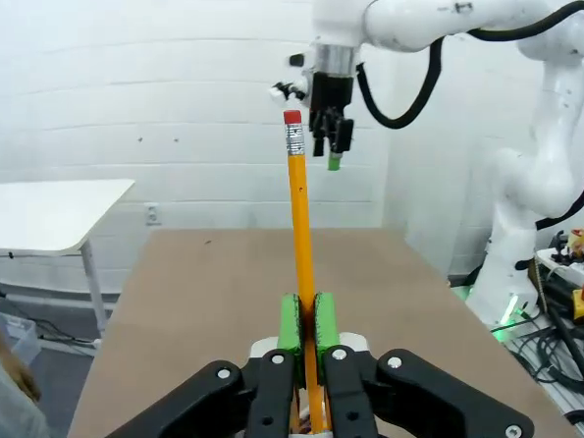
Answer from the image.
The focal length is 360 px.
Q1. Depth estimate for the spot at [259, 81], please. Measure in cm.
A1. 157.1

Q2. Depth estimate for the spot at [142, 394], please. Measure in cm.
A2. 35.6

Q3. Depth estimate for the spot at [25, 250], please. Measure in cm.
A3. 64.0

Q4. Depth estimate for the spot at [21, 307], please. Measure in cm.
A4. 167.5

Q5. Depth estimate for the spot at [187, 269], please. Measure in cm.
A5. 63.5

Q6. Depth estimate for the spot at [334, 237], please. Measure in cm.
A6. 81.7

